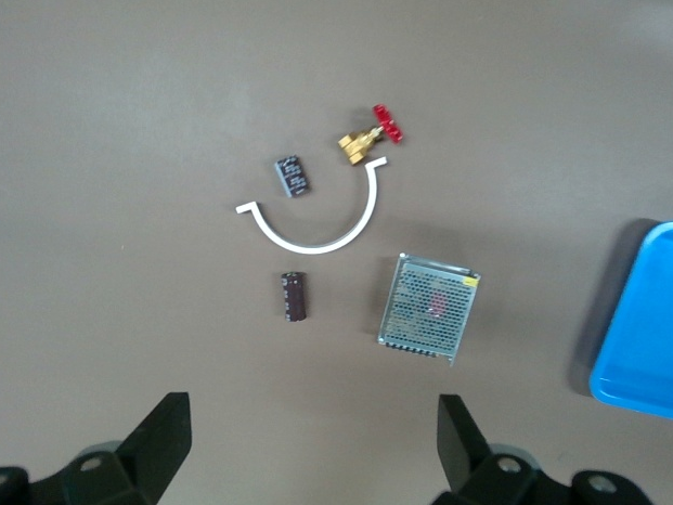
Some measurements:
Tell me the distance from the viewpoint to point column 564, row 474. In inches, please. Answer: Close to 24.9 in.
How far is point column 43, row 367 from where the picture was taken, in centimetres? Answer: Point column 43, row 367 sits about 59.4 cm away.
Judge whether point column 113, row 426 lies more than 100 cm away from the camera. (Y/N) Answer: N.
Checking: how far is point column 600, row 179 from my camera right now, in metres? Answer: Estimated at 0.551 m.
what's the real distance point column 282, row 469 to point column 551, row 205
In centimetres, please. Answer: Around 54.2 cm, point to point.
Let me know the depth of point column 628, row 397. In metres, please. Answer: Depth: 0.583 m.
